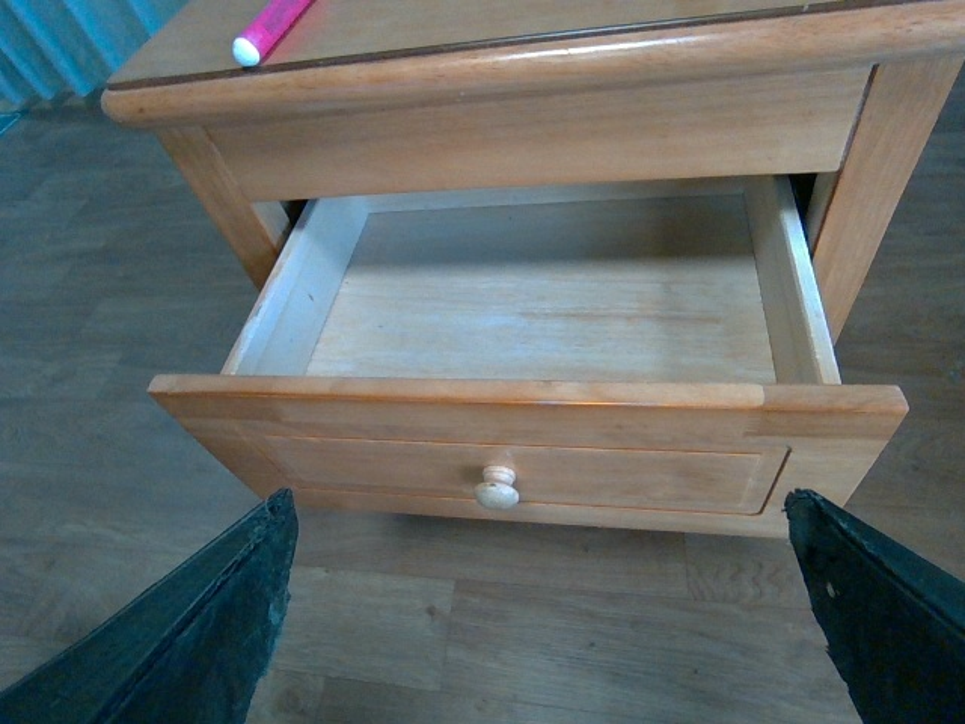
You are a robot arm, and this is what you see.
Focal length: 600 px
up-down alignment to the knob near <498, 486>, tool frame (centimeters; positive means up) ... -14
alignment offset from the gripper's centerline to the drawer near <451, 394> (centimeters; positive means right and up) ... -2, -8
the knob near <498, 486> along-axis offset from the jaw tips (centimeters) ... 17
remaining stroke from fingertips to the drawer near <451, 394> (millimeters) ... 162
